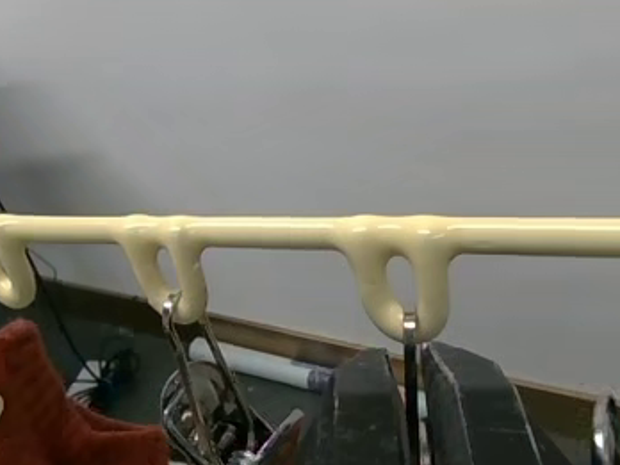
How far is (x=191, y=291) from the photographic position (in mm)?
139

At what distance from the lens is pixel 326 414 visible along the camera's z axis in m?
0.077

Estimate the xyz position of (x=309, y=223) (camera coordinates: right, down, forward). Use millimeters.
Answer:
(0, -1, 121)

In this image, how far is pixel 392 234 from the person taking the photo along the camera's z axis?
0.365 ft

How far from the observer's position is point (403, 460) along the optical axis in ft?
0.225

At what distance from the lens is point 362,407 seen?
77 mm

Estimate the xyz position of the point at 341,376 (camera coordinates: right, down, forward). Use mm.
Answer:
(4, 18, 85)

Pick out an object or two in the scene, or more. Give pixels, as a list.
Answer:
- metal clip (410, 373)

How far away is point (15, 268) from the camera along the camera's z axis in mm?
151

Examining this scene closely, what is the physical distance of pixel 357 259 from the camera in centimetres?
11.3

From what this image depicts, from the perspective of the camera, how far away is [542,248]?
106mm
